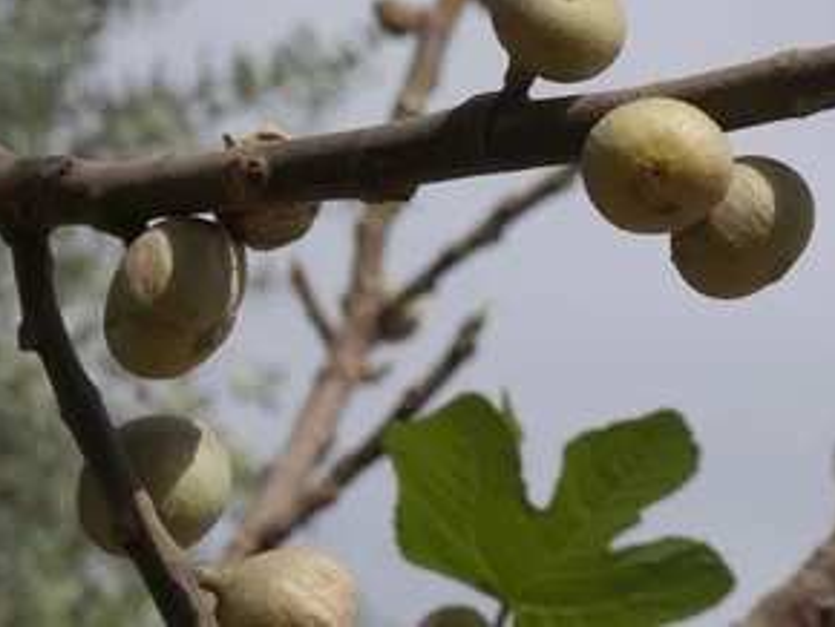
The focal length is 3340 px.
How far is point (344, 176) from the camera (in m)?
0.712
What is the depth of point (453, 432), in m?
0.875
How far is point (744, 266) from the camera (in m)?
0.713
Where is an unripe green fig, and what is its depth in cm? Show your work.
Position in the image: (174, 297)
Edge pixels: (131, 372), (214, 222)
Apparent span = sqrt((214 - 131)^2 + (372 - 222)^2) = 171 px
Real span: about 3.7 cm
Depth = focal length * real span / apparent span = 3340 * 3.7 / 171 = 72.3 cm
